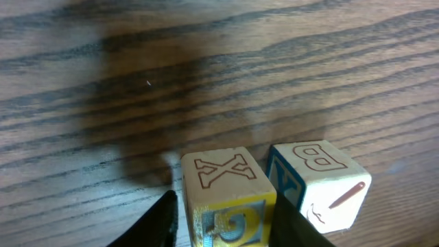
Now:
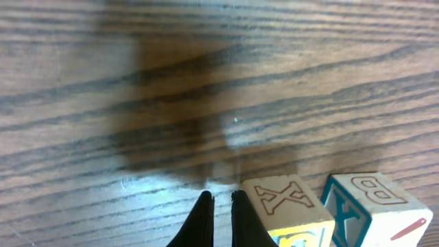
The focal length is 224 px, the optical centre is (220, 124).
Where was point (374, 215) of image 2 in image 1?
[309, 182]
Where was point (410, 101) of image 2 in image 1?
[351, 58]
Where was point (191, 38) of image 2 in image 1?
out of view
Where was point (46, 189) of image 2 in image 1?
out of view
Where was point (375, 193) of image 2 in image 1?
[315, 160]
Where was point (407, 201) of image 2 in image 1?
[347, 166]
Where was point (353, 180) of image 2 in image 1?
[295, 149]
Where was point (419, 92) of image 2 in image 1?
[359, 48]
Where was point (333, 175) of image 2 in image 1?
[275, 145]
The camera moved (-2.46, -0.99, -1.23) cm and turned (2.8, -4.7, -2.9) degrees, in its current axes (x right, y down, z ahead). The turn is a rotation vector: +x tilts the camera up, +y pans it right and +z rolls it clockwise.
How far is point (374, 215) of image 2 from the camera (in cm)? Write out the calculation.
Same point in image 1: (309, 182)
Lens distortion: small
With the camera's turn undone = (309, 182) rotated by (-2.8, 4.7, 2.9) degrees = (329, 201)
Parallax in x = 329 - 374 = -45 px
Pixels from centre = 329 - 220 = 109 px
Depth = (focal length * move right - pixels from centre * move ahead) / parallax = (224 * (-2.46) - 109 * (-1.23)) / (-45) = (-551.04 - (-134.07)) / (-45) = -416.97 / (-45) = 9.3 cm
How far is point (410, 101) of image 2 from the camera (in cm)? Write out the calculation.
Same point in image 1: (351, 58)
Lens distortion: small
With the camera's turn undone = (351, 58) rotated by (-2.8, 4.7, 2.9) degrees = (378, 74)
Parallax in x = 378 - 410 = -32 px
Pixels from centre = 378 - 220 = 158 px
Depth = (focal length * move right - pixels from centre * move ahead) / parallax = (224 * (-2.46) - 158 * (-1.23)) / (-32) = (-551.04 - (-194.34)) / (-32) = -356.7 / (-32) = 11.1 cm
